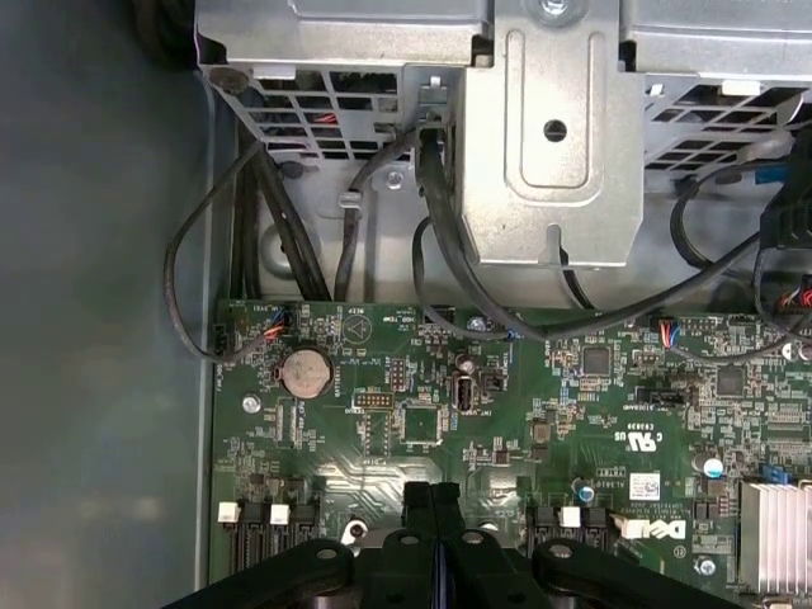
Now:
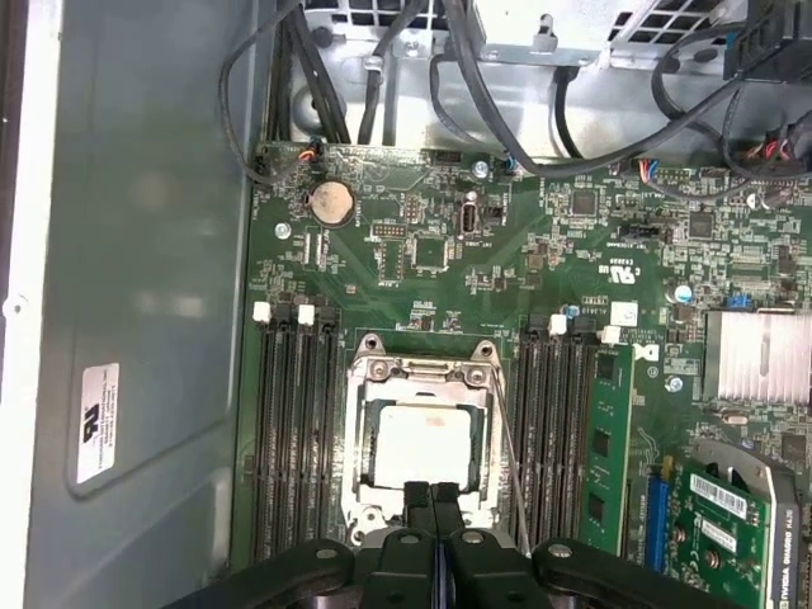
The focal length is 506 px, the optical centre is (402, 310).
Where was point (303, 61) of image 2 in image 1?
[270, 201]
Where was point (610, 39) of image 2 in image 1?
hidden
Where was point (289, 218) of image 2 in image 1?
[259, 389]
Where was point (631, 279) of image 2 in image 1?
[651, 446]
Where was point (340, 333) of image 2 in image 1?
[321, 519]
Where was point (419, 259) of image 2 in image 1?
[408, 432]
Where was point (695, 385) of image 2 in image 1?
[730, 565]
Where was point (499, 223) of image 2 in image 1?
[499, 390]
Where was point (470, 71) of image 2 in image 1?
[459, 269]
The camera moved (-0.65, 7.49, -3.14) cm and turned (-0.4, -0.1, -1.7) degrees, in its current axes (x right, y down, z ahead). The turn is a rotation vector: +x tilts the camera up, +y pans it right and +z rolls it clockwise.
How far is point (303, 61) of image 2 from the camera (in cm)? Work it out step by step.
In image 1: (270, 201)
Lens distortion: small
Corrected for the turn = (270, 201) rotated by (0.4, 0.1, 1.7) degrees = (274, 193)
Disparity in y = 193 - 61 = 132 px
Pixels from centre = 193 - 310 = -117 px
Depth = (focal length × move down - pixels from centre × move ahead) / disparity = (506 × 7.49 - (-117) × (-3.14)) / 132 = (3789.94 - 367.38) / 132 = 3422.56 / 132 = 25.9 cm
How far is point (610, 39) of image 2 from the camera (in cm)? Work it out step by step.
In image 1: hidden, so can't triangulate
Estimated depth ≈ 24.9 cm
